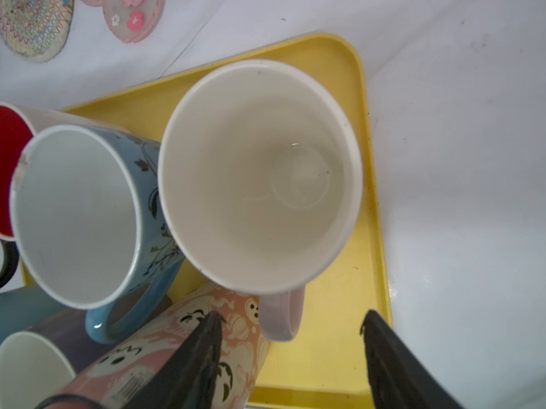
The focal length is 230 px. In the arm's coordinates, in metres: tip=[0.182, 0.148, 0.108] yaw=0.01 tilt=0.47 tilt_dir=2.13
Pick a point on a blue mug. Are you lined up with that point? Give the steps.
Blue mug: pixel (97, 246)
Where the gripper would land: (317, 252)
Gap right in the image ≈ -0.126 m
Gap up in the image ≈ 0.016 m
Image right, in the arm's axes = (cos(yaw), sin(yaw)) = (cos(0.01), sin(0.01)) = (1.000, 0.010)
Image up, in the arm's axes = (-sin(yaw), cos(yaw)) = (-0.010, 1.000)
Move = gap right × image right + gap up × image up = -0.126 × (1.000, 0.010) + 0.016 × (-0.010, 1.000) = (-0.126, 0.015) m
Target = tip + move = (0.182, 0.148) + (-0.126, 0.015) = (0.056, 0.163) m
Length of the move = √((-0.126)² + 0.015²) = 0.127 m
Lined up (within 0.02 m)? 0.127 ≥ 0.02, so no
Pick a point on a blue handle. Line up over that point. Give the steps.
Blue handle: pixel (106, 334)
Where the gripper would land: (317, 252)
Gap right in the image ≈ -0.109 m
Gap up in the image ≈ -0.028 m
Image right, in the arm's axes = (cos(yaw), sin(yaw)) = (cos(0.01), sin(0.01)) = (1.000, 0.010)
Image up, in the arm's axes = (-sin(yaw), cos(yaw)) = (-0.010, 1.000)
Move = gap right × image right + gap up × image up = -0.109 × (1.000, 0.010) + (-0.028) × (-0.010, 1.000) = (-0.109, -0.029) m
Target = tip + move = (0.182, 0.148) + (-0.109, -0.029) = (0.073, 0.119) m
Length of the move = √((-0.109)² + (-0.029)²) = 0.113 m
Lined up already (within 0.02 m)? 0.113 ≥ 0.02, so no
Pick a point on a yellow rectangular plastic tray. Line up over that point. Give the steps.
Yellow rectangular plastic tray: pixel (313, 374)
Where the gripper would land: (317, 252)
Gap right in the image ≈ -0.003 m
Gap up in the image ≈ -0.099 m
Image right, in the arm's axes = (cos(yaw), sin(yaw)) = (cos(0.01), sin(0.01)) = (1.000, 0.010)
Image up, in the arm's axes = (-sin(yaw), cos(yaw)) = (-0.010, 1.000)
Move = gap right × image right + gap up × image up = -0.003 × (1.000, 0.010) + (-0.099) × (-0.010, 1.000) = (-0.002, -0.099) m
Target = tip + move = (0.182, 0.148) + (-0.002, -0.099) = (0.180, 0.049) m
Length of the move = √((-0.002)² + (-0.099)²) = 0.099 m
Lined up already (within 0.02 m)? 0.099 ≥ 0.02, so no
